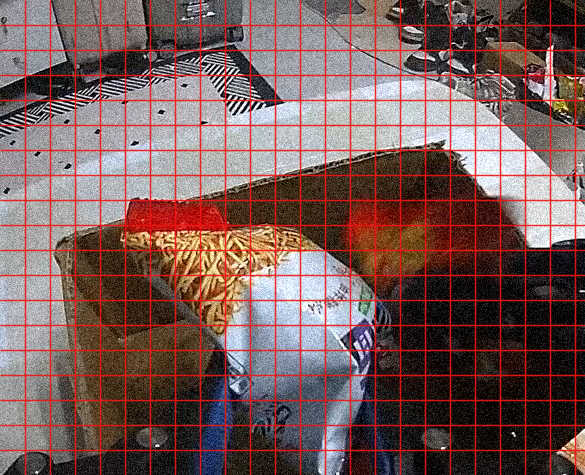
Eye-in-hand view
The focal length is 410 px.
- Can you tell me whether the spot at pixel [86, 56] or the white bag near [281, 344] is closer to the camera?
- The white bag near [281, 344].
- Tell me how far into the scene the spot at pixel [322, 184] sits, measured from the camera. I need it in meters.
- Approx. 0.22 metres.
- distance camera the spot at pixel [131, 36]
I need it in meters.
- Approx. 1.47 metres.
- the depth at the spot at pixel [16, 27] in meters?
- Approx. 1.16 metres.
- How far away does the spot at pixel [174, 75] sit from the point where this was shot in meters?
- Approx. 1.58 metres.
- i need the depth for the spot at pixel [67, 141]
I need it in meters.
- Approx. 1.34 metres.
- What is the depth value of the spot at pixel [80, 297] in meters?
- Approx. 0.19 metres.
